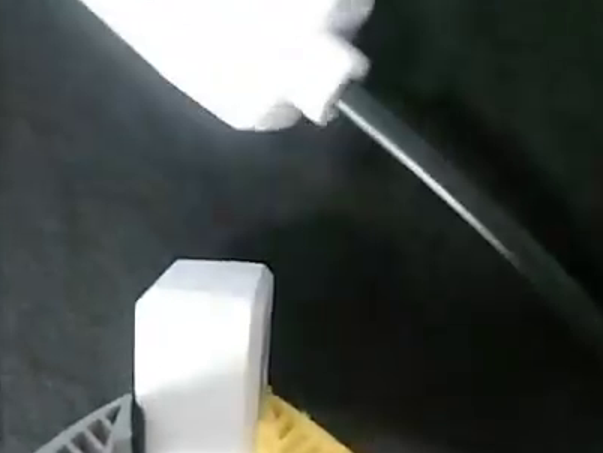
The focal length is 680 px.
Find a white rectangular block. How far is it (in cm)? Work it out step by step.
Pixel: (203, 386)
Opposite edges: (140, 409), (256, 418)
Size in the image = sqrt((256 - 140)^2 + (418 - 409)^2) = 116 px
Real size: about 2.2 cm
Distance = focal length * real size / size in the image = 680 * 2.2 / 116 = 12.9 cm
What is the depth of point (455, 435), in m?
0.141
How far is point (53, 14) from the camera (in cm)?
18.3
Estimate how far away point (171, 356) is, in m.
0.125
